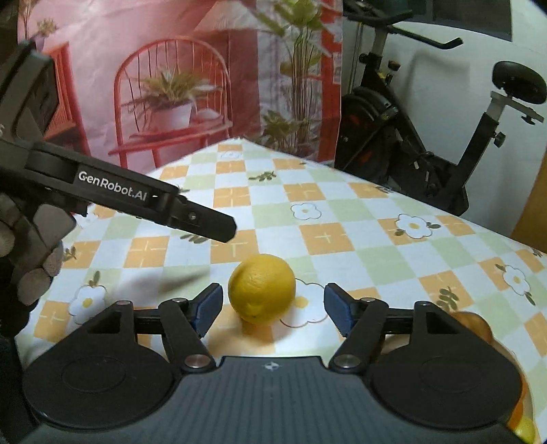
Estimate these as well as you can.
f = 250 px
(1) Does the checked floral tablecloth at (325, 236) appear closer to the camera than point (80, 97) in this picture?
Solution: Yep
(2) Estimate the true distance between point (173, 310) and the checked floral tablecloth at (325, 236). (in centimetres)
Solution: About 24.2 centimetres, straight-line.
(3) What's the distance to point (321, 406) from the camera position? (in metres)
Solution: That's 0.041 metres.
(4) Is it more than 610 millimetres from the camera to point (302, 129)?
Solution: Yep
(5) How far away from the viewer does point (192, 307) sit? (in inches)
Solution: It's roughly 3.8 inches from the lens.
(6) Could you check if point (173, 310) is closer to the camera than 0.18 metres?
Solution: Yep
